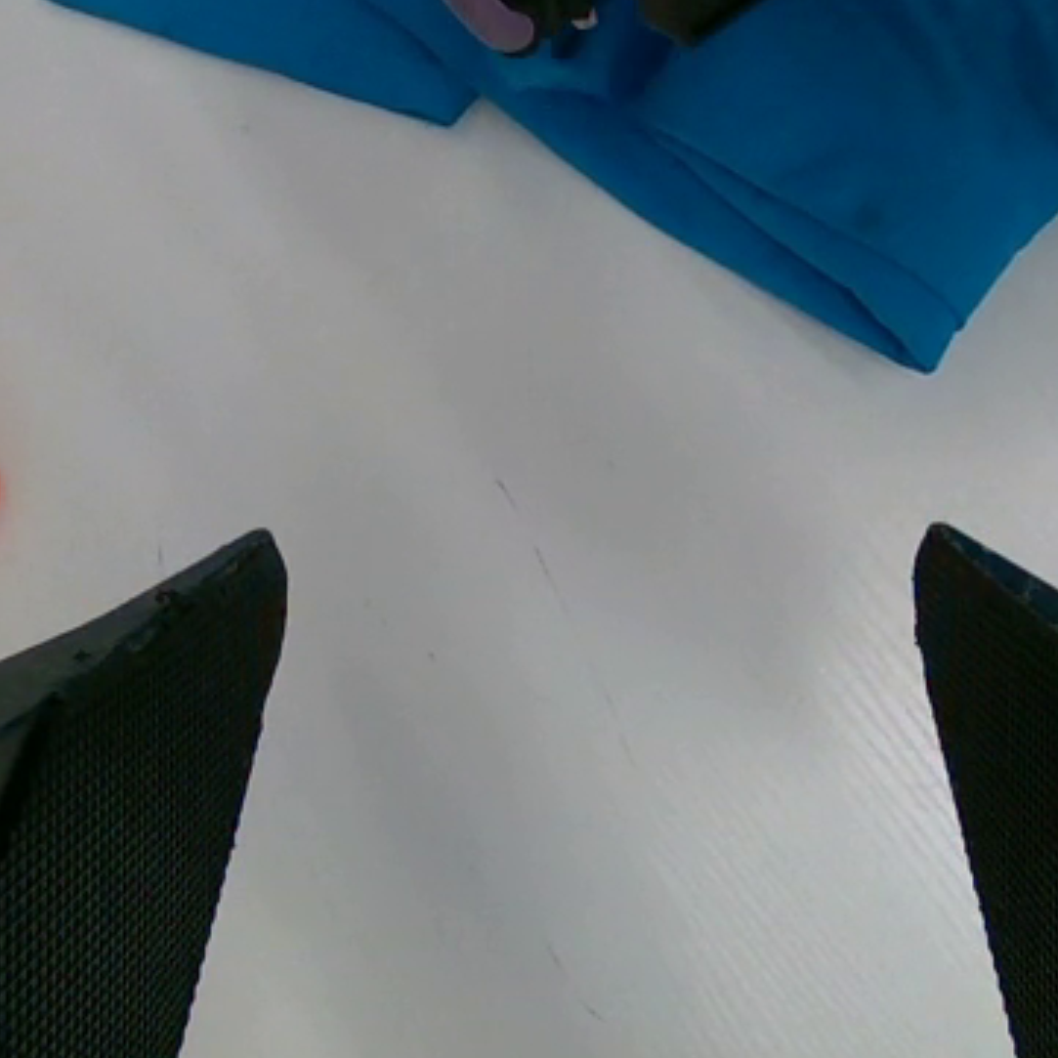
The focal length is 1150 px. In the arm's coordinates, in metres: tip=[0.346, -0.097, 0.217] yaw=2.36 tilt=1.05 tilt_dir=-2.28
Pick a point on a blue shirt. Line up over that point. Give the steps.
Blue shirt: at (924, 148)
Spot straight below the gripper: (693, 586)
Error right in the image ~ 0.075 m
Error up in the image ~ 0.135 m
Image right, in the arm's axes = (cos(yaw), sin(yaw)) = (cos(2.36), sin(2.36)) = (-0.710, 0.704)
Image up, in the arm's axes = (-sin(yaw), cos(yaw)) = (-0.704, -0.710)
Move = error right * image right + error up * image up = 0.075 * (-0.710, 0.704) + 0.135 * (-0.704, -0.710) = (-0.148, -0.043) m
New position = tip + move = (0.346, -0.097) + (-0.148, -0.043) = (0.198, -0.140) m
Length of the move = sqrt((-0.148)**2 + (-0.043)**2) = 0.154 m
Lined up before the move (within 0.02 m)? 0.154 >= 0.02, so no
